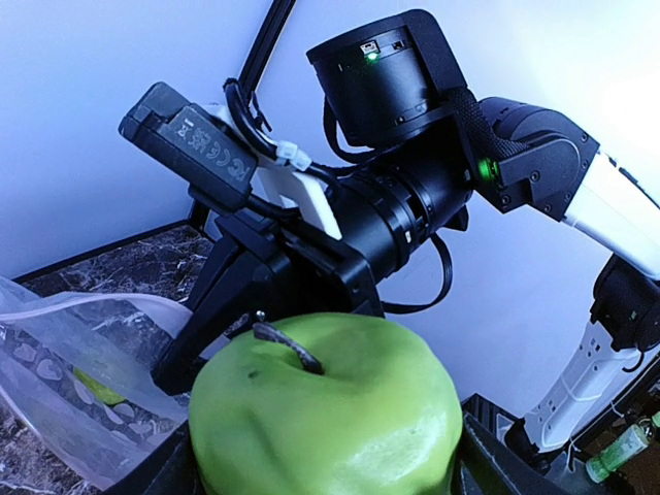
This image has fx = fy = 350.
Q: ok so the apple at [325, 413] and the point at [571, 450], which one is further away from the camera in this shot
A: The point at [571, 450] is the farther one.
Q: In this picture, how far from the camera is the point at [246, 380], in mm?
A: 73 millimeters, roughly.
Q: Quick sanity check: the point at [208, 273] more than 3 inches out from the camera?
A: yes
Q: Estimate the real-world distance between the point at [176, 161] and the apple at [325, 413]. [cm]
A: Roughly 8.8 centimeters.
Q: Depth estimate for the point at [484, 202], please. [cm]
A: Its depth is about 55.2 centimeters.
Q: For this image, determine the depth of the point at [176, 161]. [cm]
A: 10.6 centimeters or so.
